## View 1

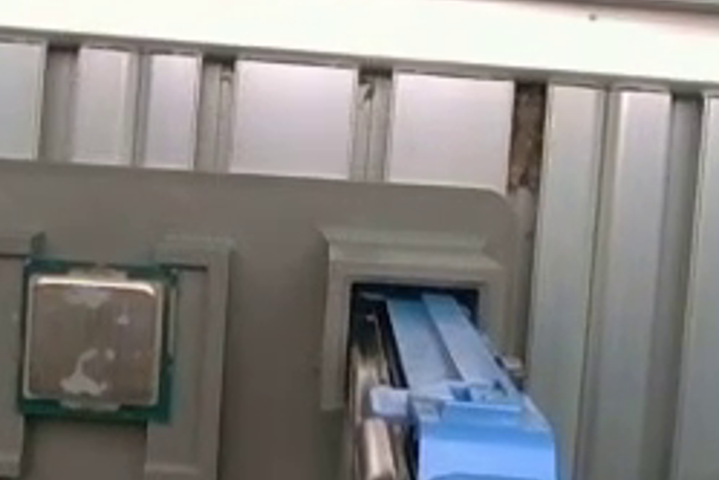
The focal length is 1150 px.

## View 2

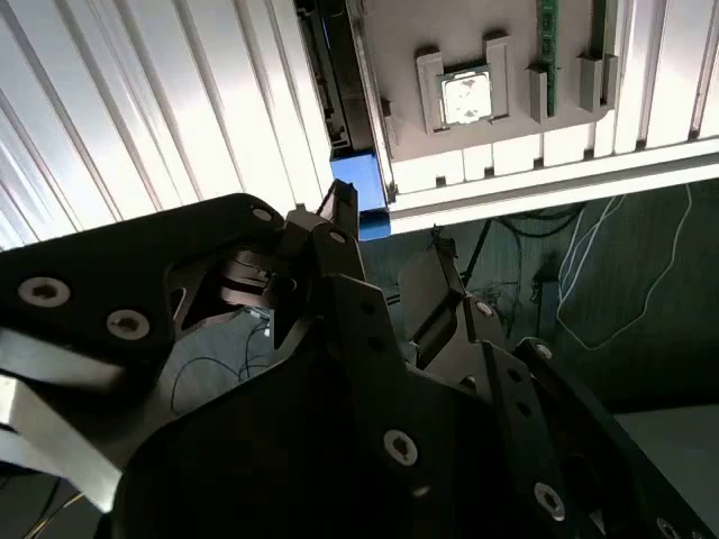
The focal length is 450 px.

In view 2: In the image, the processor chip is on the right.
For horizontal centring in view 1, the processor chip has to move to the right.
